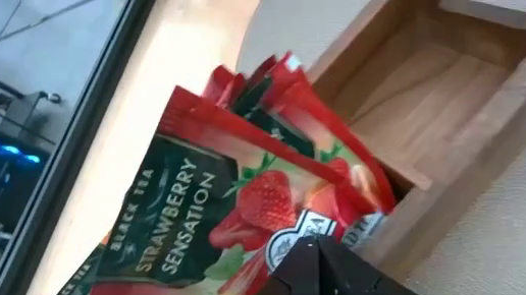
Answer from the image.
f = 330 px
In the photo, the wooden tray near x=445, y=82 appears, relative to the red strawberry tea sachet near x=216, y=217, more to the right.
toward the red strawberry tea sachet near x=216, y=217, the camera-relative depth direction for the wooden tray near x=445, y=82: closer
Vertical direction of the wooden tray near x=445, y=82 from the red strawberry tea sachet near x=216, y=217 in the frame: up
